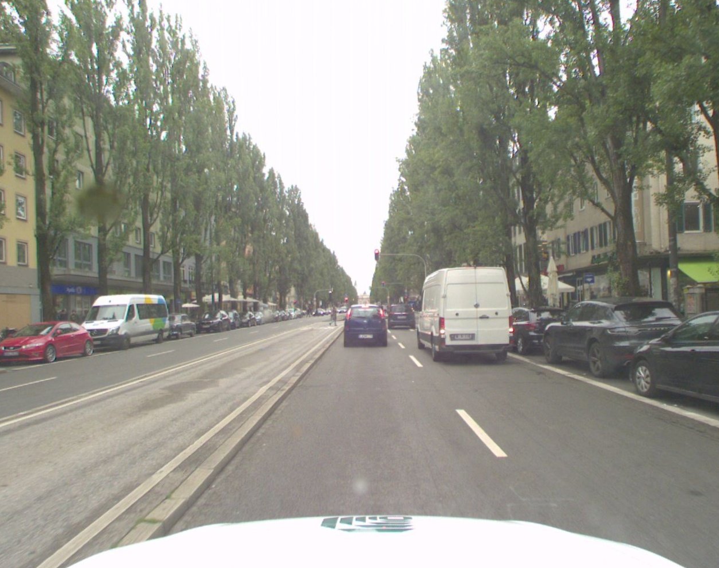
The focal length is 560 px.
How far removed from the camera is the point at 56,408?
8.29 metres

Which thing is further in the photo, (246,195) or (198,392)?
(246,195)

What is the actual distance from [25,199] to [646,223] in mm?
38923

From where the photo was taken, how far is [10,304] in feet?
114

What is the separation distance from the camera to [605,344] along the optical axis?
36.5 ft

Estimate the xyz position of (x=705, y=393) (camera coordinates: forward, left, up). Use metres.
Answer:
(7.55, -4.70, -1.49)

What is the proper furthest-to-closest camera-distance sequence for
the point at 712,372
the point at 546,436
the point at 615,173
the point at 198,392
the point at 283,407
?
the point at 615,173, the point at 198,392, the point at 283,407, the point at 712,372, the point at 546,436

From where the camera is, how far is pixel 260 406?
26.5 ft

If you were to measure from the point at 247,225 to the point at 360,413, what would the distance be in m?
66.6

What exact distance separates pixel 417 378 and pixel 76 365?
1212 cm

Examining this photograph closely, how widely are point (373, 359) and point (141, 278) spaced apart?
1595 inches

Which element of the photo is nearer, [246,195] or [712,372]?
[712,372]

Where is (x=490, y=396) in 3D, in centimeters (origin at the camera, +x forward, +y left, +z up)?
(924, -218, -186)

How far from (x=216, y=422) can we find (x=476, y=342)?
8.76 metres

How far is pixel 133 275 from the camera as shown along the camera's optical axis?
5296 cm

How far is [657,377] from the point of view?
873 cm

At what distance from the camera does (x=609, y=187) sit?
21542 mm

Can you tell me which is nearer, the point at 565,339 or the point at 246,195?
the point at 565,339

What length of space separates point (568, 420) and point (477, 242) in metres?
28.6

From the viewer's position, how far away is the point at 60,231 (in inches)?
1121

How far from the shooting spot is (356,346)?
69.5ft

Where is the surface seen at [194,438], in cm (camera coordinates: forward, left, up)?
(614, 183, -170)

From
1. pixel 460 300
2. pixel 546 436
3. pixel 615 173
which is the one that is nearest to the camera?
pixel 546 436
